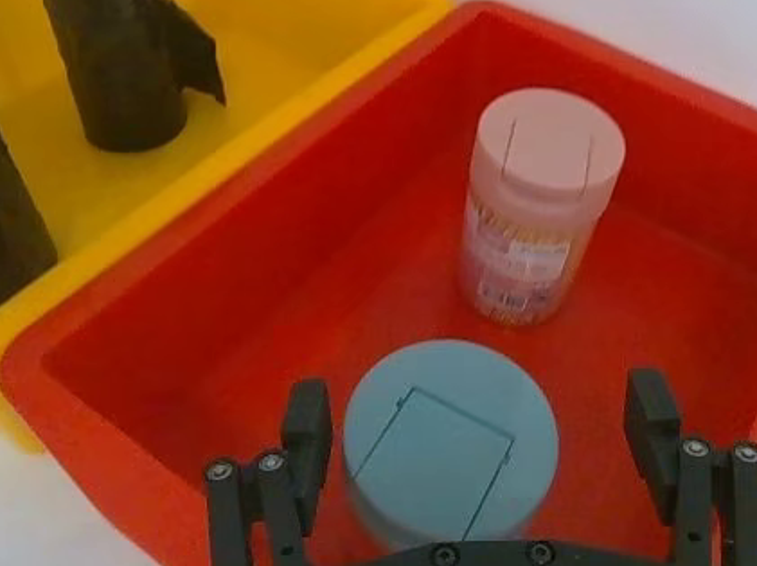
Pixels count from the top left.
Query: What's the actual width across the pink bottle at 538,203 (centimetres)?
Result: Somewhere near 4.5 centimeters.
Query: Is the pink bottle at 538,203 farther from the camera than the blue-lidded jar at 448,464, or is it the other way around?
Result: That would be the pink bottle.
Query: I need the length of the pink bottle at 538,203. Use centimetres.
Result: Around 8.9 centimeters long.
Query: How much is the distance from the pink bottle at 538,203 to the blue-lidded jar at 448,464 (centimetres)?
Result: Roughly 9.5 centimeters.
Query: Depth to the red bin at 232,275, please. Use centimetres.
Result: 23.5 centimeters or so.
